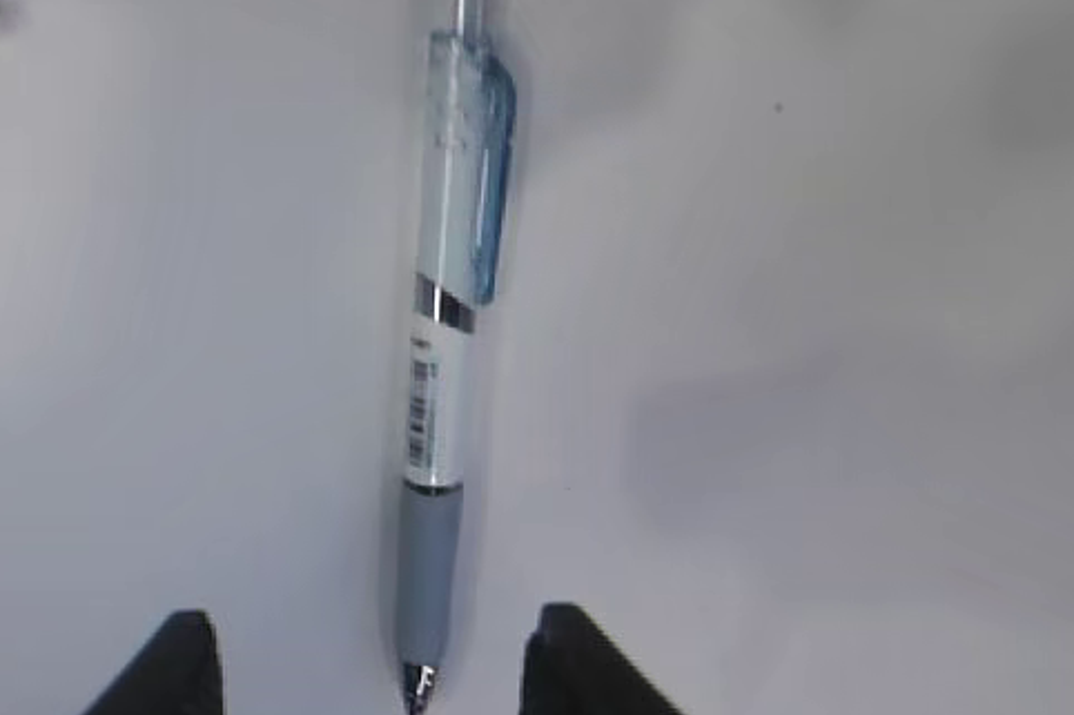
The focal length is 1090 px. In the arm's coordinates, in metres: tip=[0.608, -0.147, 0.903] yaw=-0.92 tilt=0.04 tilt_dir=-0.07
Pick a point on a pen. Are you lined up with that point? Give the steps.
Pen: pixel (471, 105)
Where the gripper would land: (345, 348)
Gap right in the picture: about 0.022 m
Gap up in the picture: about 0.045 m
Picture right, in the arm's axes = (cos(yaw), sin(yaw)) = (cos(-0.92), sin(-0.92)) = (0.606, -0.796)
Picture up, in the arm's axes = (-sin(yaw), cos(yaw)) = (0.796, 0.606)
Move = gap right * picture right + gap up * picture up = 0.022 * (0.606, -0.796) + 0.045 * (0.796, 0.606) = (0.049, 0.010) m
Target = tip + move = (0.608, -0.147) + (0.049, 0.010) = (0.657, -0.137) m
Length of the move = sqrt(0.049^2 + 0.010^2) = 0.050 m
Lined up (within 0.02 m)? 0.050 >= 0.02, so no
